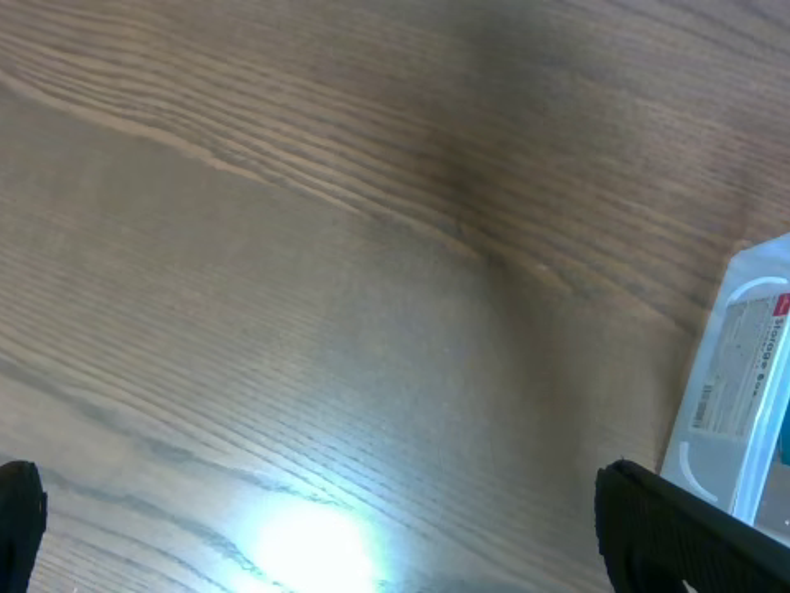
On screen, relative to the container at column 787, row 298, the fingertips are lower.
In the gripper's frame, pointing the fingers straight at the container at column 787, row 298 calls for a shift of 24.2 centimeters to the right and 5.3 centimeters down.
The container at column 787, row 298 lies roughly 30.8 centimeters from the fingertips.
